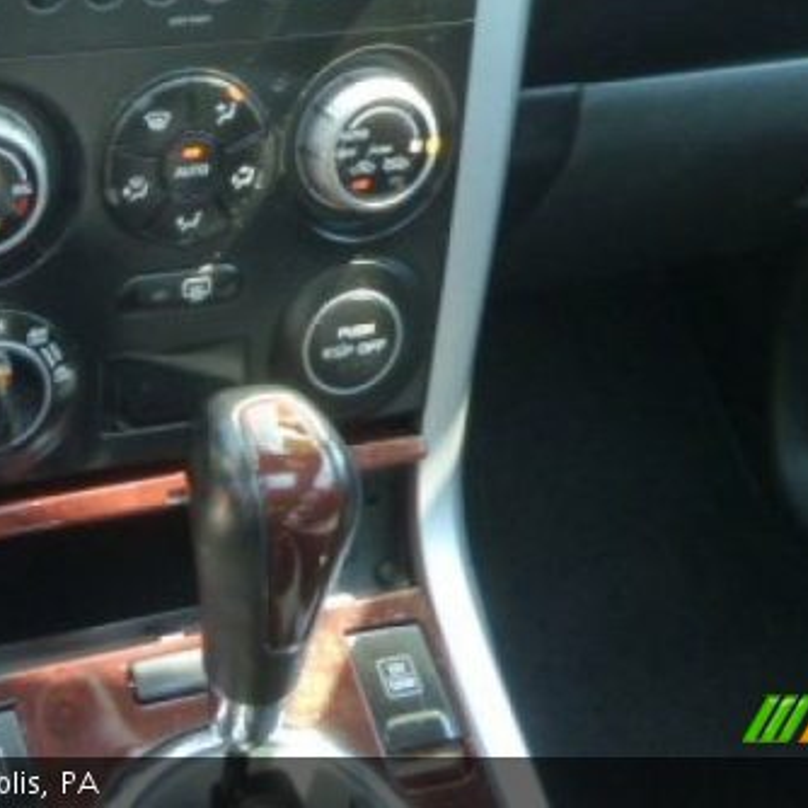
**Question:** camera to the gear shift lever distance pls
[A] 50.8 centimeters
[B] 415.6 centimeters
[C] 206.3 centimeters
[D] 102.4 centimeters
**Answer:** [D] 102.4 centimeters

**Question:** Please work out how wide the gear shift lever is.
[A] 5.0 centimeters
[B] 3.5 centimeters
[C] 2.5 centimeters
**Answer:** [A] 5.0 centimeters

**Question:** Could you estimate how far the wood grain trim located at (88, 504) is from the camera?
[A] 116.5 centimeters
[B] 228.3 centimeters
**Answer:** [A] 116.5 centimeters

